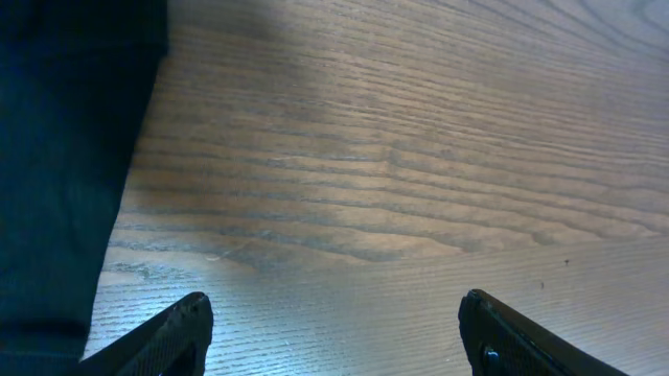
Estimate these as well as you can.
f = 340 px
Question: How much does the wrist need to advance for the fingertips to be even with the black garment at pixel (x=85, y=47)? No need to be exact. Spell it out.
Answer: one hundred ten millimetres

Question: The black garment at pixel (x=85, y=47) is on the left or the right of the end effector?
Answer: left

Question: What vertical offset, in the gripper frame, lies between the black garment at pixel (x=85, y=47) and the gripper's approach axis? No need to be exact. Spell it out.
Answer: sixty-two millimetres up

